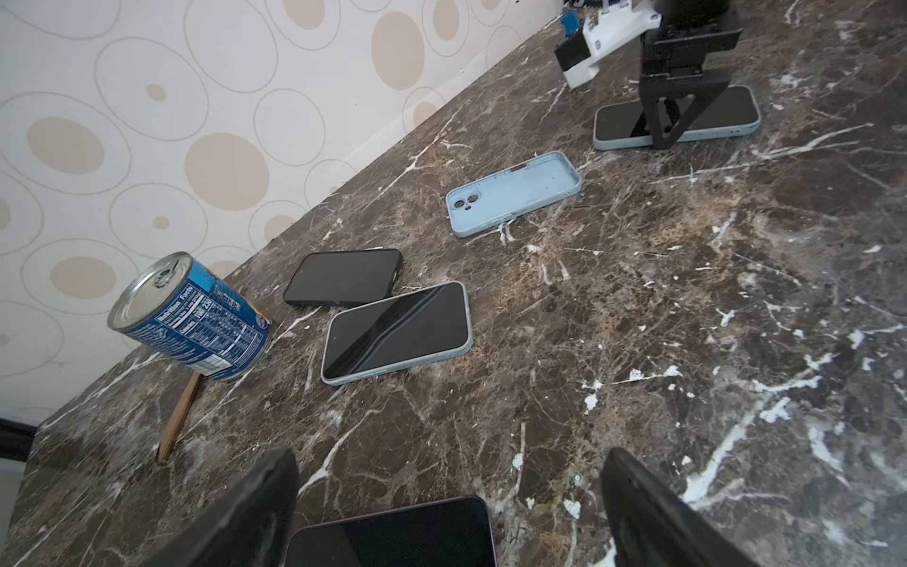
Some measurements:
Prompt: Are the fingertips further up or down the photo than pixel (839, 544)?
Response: Up.

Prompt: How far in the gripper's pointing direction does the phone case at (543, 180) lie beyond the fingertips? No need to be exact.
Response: 32 cm.

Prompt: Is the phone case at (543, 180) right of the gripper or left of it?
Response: Right.

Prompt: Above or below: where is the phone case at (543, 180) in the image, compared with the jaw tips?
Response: Above.

